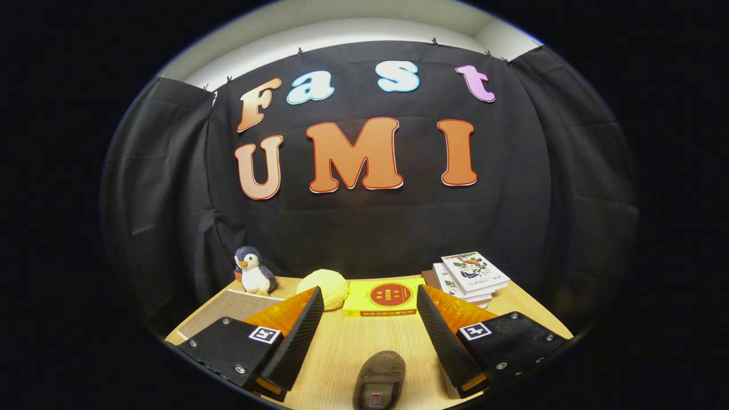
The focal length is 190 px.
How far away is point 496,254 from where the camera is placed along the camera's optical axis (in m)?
0.698

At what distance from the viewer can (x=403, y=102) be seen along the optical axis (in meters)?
0.606

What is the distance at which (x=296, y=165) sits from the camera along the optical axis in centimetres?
69.6

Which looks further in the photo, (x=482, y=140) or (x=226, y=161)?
(x=226, y=161)

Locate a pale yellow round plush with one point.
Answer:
(323, 287)

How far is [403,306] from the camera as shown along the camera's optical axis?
0.453 metres

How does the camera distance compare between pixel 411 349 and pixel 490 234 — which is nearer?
pixel 411 349

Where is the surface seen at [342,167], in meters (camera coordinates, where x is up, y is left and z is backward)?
(0.191, 0.103, -0.673)

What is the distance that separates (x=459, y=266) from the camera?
0.530m

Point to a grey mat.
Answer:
[228,304]

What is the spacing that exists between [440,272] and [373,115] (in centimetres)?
69.0

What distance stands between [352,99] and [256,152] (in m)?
0.514

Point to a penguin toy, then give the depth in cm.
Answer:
(254, 271), 54.8 cm

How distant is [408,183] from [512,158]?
51.1 centimetres

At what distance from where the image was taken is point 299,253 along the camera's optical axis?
0.773 meters

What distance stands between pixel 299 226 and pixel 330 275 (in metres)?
0.321

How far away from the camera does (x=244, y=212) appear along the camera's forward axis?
2.614 ft

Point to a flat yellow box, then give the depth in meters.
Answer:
[384, 298], 0.500 meters

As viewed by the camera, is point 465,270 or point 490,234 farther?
point 490,234

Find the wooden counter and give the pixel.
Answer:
[342, 353]

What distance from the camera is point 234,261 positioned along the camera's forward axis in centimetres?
85.5

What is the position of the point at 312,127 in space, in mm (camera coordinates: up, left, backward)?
(389, 227, -653)
